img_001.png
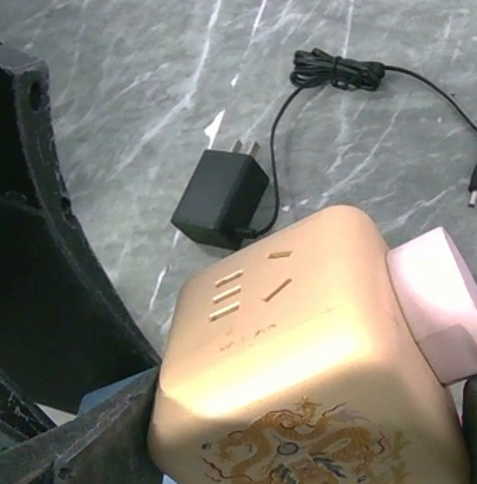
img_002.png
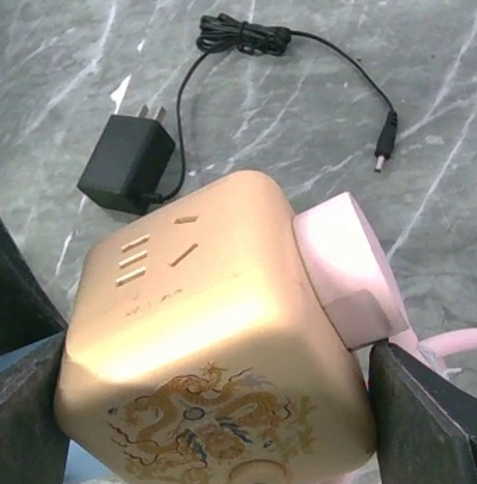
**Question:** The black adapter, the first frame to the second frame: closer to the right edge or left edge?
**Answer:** Left edge

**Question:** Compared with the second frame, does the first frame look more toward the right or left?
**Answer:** Left

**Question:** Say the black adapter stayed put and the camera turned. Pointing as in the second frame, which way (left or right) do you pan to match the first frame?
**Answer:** Left

